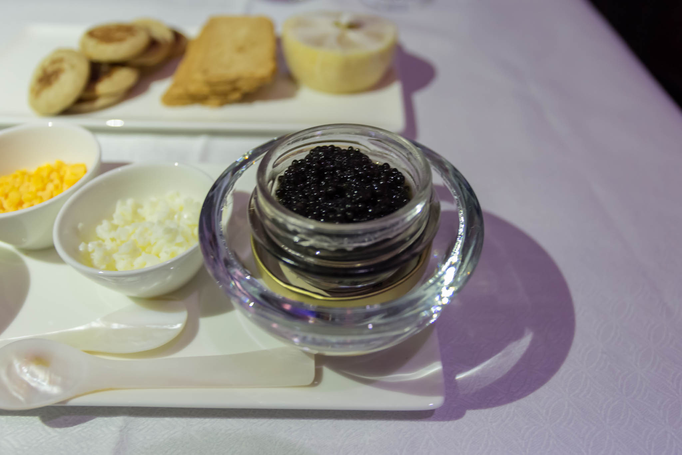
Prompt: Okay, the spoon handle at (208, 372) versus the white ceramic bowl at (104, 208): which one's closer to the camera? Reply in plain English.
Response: The spoon handle is closer.

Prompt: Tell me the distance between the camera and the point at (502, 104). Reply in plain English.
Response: That's 33.0 cm.

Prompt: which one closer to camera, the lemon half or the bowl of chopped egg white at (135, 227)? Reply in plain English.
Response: That would be the bowl of chopped egg white.

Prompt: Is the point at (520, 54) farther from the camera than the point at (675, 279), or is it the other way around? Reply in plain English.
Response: Probably the point at (520, 54).

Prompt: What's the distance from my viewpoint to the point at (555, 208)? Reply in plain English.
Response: Maybe 26.4 cm.

